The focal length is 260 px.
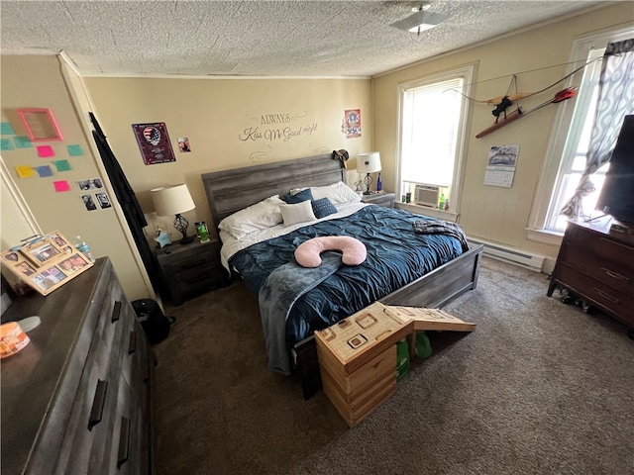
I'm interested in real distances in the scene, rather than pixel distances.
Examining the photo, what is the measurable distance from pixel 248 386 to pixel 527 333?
211 cm

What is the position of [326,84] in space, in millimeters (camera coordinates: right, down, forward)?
(127, -2062, 3457)

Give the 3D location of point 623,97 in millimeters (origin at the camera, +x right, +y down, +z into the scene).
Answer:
(2321, -1061, 1942)

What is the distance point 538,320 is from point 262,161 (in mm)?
3208

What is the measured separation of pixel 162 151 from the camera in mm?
2688

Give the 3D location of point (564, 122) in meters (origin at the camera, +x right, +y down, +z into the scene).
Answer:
(2.17, -1.01, 2.25)

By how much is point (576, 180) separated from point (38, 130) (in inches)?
170

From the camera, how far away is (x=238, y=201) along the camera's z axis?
10.1 ft

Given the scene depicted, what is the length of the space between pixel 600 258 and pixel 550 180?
2.98 feet

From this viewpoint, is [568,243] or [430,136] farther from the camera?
[430,136]

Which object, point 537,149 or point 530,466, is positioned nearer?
point 530,466

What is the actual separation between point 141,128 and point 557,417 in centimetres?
388

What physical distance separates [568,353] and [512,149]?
1.91m

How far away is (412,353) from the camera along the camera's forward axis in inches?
71.5

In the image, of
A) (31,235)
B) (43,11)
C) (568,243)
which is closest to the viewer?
(43,11)

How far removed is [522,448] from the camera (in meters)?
1.31

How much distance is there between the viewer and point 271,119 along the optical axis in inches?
126

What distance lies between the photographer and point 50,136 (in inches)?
70.2

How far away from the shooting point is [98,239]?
6.89 feet

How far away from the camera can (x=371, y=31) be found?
198cm

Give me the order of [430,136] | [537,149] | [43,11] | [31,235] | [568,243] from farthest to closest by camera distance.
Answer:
[430,136] → [537,149] → [568,243] → [31,235] → [43,11]

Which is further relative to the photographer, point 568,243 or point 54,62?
point 568,243

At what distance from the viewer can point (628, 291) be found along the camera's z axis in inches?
68.1
